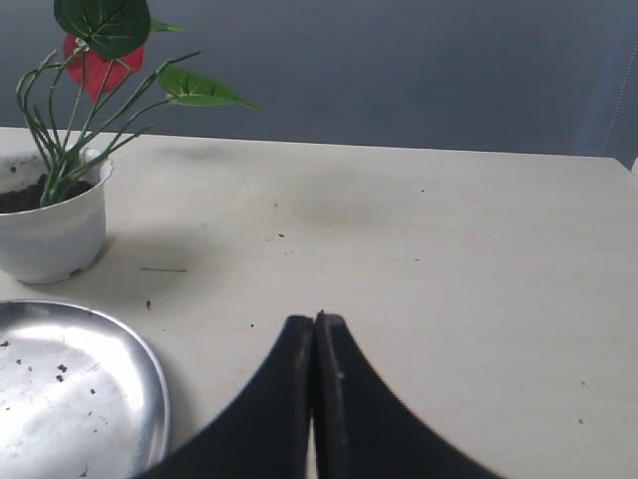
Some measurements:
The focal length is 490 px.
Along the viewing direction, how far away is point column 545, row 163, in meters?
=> 0.640 meters
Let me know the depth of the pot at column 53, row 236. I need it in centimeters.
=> 37.8 centimeters
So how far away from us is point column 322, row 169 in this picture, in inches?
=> 24.2 inches
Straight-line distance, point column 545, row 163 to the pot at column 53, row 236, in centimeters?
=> 56.8 centimeters
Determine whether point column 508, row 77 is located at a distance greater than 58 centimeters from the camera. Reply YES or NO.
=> YES
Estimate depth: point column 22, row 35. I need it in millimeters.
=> 912 millimeters
